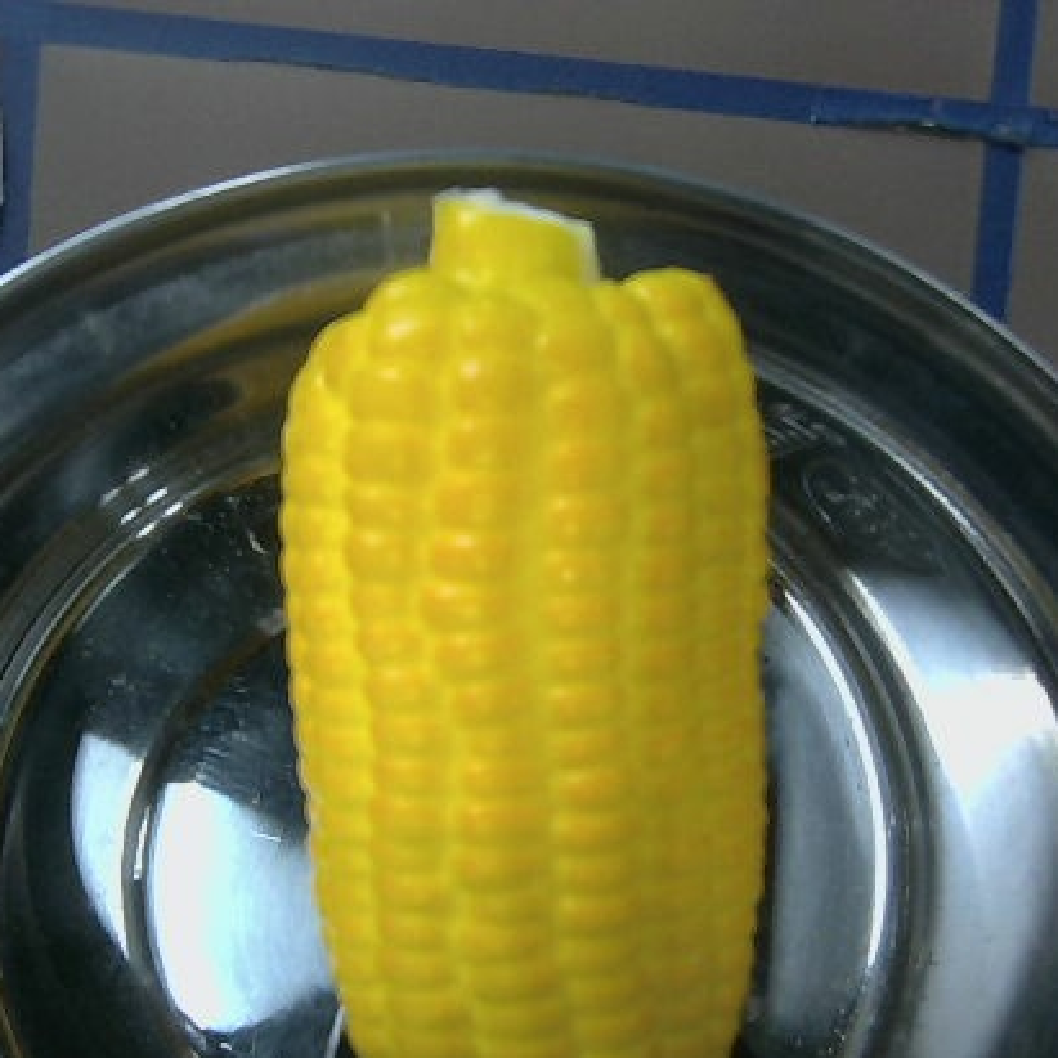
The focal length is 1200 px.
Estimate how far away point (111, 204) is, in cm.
28.1
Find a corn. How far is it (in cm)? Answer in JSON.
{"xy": [523, 469], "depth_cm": 11.1}
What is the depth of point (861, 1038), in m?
0.215
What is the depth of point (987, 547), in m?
0.180
